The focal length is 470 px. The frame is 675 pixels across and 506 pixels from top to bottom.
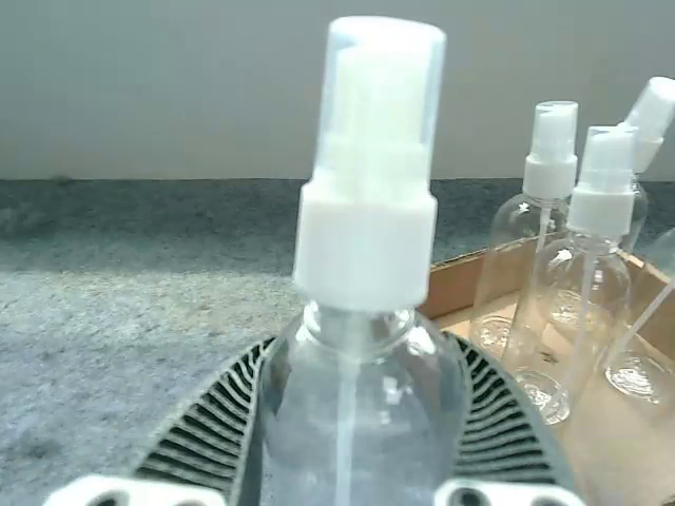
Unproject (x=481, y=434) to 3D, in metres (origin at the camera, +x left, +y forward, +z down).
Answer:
(-0.025, 0.091, 0.034)

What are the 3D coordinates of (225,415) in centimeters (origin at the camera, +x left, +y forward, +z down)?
(2.3, 8.9, 3.0)

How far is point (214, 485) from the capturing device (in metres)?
0.075

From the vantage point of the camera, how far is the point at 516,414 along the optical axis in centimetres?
9.2

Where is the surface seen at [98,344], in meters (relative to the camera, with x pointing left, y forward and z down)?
(0.152, 0.288, 0.055)

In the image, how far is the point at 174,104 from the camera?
0.430 meters

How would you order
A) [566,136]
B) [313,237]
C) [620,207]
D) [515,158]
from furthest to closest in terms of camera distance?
[515,158]
[566,136]
[620,207]
[313,237]

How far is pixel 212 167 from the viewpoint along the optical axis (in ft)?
1.523

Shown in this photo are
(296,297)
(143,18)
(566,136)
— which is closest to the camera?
(566,136)

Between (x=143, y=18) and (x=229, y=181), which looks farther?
(x=229, y=181)

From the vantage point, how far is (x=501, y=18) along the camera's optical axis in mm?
390

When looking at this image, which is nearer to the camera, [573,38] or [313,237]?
[313,237]

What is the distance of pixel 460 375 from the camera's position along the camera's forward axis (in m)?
0.102

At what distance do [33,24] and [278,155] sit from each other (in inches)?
8.90

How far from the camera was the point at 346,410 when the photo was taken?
90 millimetres

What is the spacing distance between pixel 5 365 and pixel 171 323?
9.2 centimetres

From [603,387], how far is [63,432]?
0.285 m

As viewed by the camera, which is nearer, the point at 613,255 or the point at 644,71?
the point at 613,255

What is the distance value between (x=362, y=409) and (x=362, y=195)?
0.041m

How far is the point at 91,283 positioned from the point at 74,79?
20.0cm

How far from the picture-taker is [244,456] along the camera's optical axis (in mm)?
80

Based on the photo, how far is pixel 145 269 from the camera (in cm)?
35.0

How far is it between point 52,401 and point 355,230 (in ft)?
0.818
